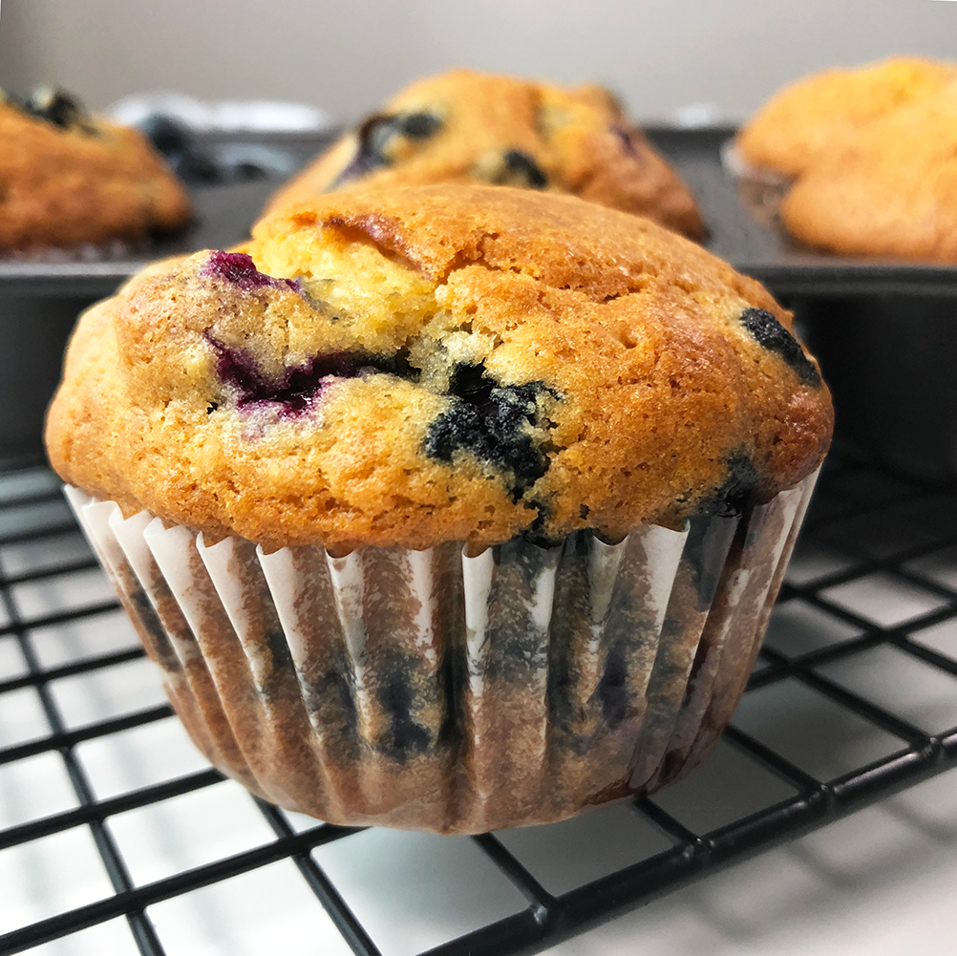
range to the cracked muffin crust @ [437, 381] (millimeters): 137
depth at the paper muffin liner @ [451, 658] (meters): 0.140
